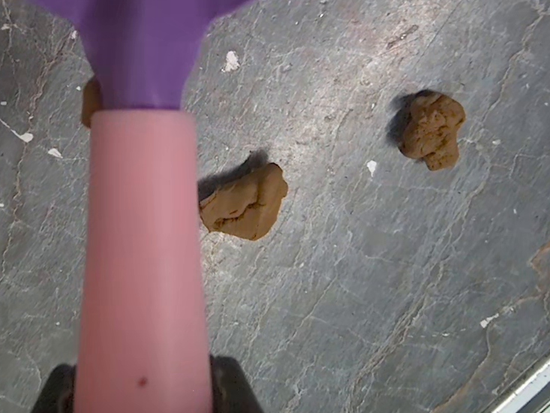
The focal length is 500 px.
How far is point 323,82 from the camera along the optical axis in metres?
0.202

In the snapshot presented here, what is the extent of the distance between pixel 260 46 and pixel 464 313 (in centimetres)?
14.7

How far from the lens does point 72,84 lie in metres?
0.174

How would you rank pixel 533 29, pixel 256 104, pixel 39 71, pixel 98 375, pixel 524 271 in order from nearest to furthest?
pixel 98 375 → pixel 39 71 → pixel 256 104 → pixel 533 29 → pixel 524 271

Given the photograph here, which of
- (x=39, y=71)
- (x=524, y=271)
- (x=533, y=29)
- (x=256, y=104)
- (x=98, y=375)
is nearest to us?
(x=98, y=375)

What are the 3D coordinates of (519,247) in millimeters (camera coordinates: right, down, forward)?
(99, 13, 255)

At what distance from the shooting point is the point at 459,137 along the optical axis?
228mm

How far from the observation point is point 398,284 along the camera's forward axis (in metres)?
0.246

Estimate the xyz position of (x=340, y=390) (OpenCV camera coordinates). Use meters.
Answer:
(0.025, 0.075, 0.260)

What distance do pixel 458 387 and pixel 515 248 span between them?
0.066 m

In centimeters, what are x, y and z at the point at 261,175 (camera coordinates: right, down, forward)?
(-0.7, -1.2, 20.0)

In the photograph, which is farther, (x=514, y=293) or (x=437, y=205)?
(x=514, y=293)

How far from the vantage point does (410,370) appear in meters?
0.265

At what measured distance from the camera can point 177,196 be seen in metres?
0.072

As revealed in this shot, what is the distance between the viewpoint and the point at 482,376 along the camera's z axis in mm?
277

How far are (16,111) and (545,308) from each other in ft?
0.797

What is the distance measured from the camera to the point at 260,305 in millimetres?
232

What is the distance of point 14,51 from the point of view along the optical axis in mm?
164

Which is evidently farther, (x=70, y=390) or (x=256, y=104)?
(x=256, y=104)

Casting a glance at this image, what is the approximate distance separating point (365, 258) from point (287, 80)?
82 mm

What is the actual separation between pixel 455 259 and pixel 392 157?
0.055 m

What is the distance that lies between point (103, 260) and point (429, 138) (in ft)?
0.541

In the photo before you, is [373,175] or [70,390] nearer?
[70,390]
